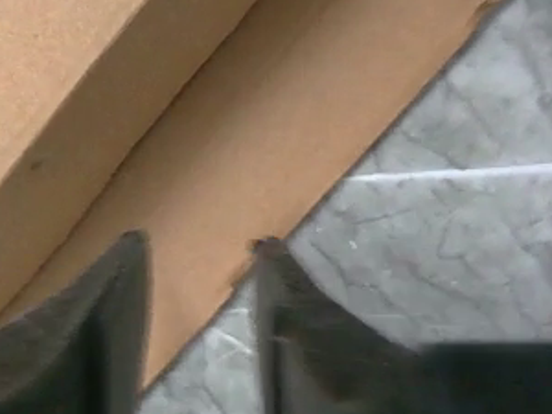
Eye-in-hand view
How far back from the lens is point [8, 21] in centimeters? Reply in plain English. That's 13.8 cm.
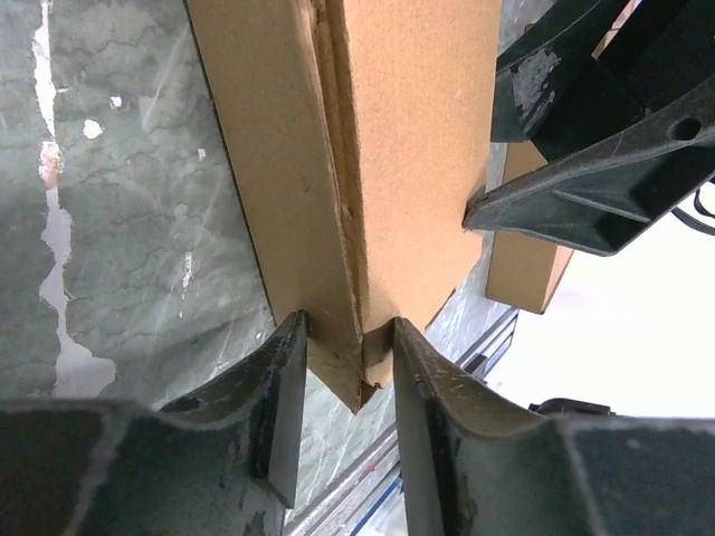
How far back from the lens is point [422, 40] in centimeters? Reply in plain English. That's 11.0 cm.
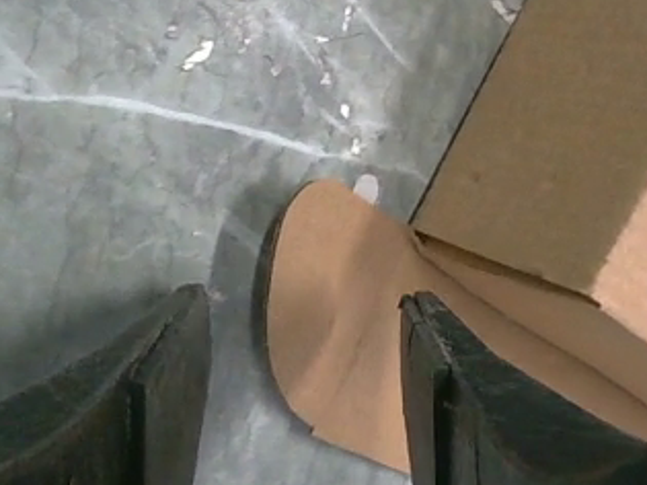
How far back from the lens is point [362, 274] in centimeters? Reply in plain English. That's 17.1 cm.
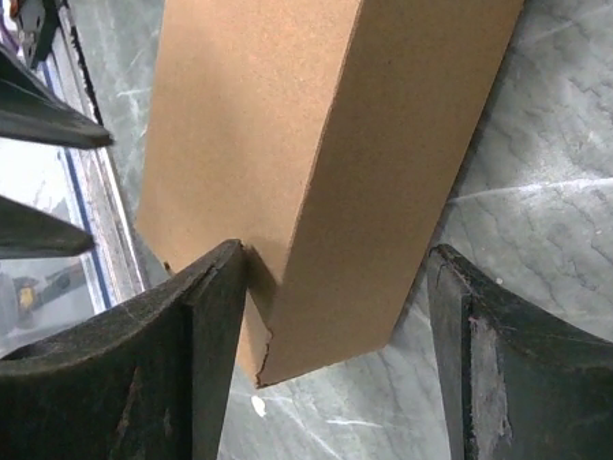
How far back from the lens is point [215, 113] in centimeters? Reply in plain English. That's 15.5 cm.
